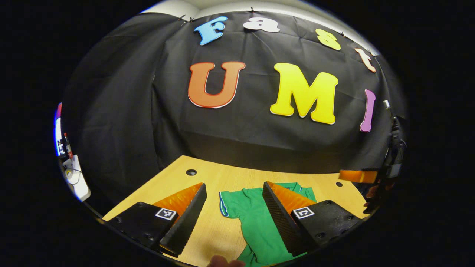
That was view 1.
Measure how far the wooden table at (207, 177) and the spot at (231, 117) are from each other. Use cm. 33.9 cm
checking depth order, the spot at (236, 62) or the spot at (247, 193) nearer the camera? the spot at (247, 193)
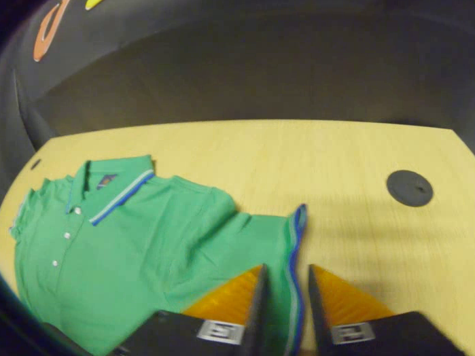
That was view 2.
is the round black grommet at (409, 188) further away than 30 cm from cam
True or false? false
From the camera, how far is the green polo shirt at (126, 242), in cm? 18.2 cm
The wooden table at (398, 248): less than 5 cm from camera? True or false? false
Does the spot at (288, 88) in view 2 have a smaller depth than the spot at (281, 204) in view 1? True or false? false
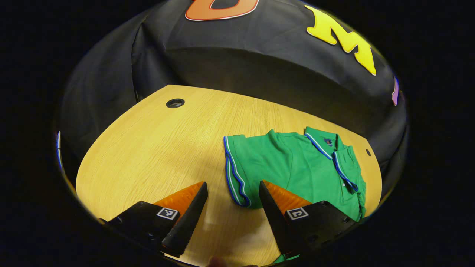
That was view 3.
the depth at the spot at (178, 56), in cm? 28.5 cm
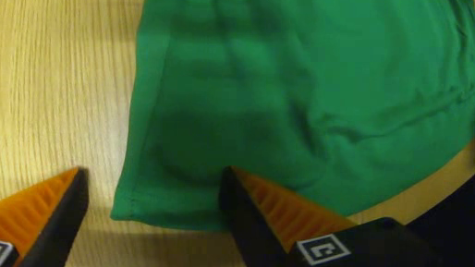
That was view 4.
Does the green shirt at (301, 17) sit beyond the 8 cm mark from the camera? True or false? true
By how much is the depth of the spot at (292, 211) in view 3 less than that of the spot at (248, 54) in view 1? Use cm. 40.9 cm
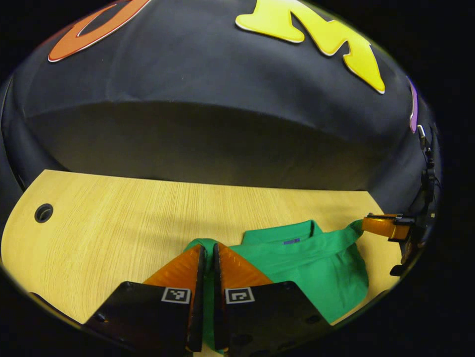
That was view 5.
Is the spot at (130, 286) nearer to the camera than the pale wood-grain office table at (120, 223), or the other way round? the spot at (130, 286)
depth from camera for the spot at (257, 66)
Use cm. 15.7 cm
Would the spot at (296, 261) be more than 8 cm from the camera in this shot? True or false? true
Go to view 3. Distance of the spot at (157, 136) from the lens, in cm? 20.0 cm
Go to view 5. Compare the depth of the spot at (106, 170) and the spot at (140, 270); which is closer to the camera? the spot at (140, 270)
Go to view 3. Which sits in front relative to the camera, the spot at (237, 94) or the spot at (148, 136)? the spot at (148, 136)
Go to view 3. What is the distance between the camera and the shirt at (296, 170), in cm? 19.2 cm
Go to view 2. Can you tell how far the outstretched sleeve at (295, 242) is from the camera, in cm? 14.9 cm
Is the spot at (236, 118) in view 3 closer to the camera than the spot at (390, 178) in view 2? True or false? false
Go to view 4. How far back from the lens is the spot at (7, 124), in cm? 13.0 cm
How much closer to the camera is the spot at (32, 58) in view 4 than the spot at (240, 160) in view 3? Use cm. 6.0 cm
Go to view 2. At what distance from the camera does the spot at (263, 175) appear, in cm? 22.2 cm
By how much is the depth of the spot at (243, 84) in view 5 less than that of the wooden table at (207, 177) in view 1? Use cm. 32.9 cm
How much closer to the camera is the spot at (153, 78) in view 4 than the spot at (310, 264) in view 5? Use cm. 4.3 cm
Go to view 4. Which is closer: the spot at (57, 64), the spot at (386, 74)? the spot at (57, 64)
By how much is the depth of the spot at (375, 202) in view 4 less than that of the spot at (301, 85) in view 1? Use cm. 26.5 cm
